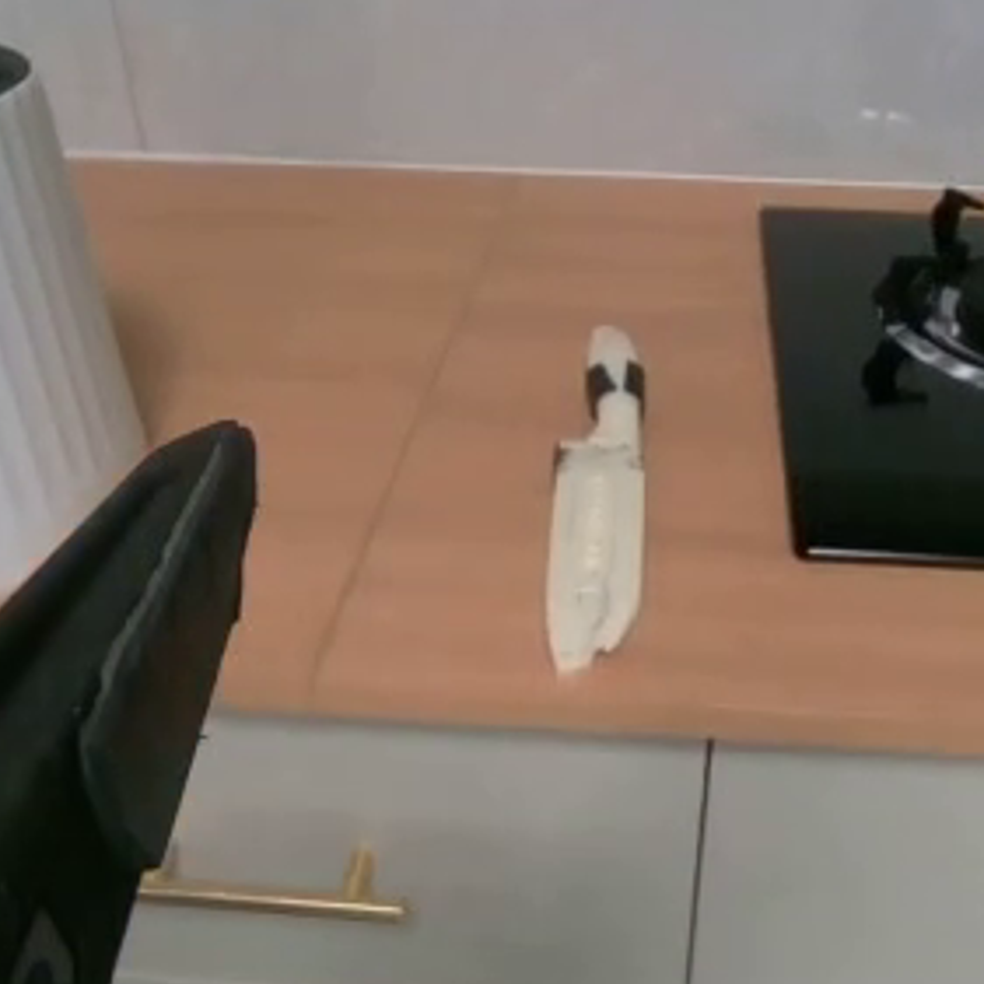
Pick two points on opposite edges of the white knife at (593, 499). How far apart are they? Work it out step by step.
Real span ≈ 4.0 cm
Opposite edges: (555, 499), (642, 499)
Span in pixels = 642 - 555 = 87 px
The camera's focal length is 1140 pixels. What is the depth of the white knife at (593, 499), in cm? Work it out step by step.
Distance = focal length * real span / span in pixels = 1140 * 4.0 / 87 = 52.4 cm
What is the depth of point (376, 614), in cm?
47.5
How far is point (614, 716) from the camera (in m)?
0.43
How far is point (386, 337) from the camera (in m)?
0.67
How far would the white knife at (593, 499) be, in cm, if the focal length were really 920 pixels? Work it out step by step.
Distance = focal length * real span / span in pixels = 920 * 4.0 / 87 = 42.3 cm
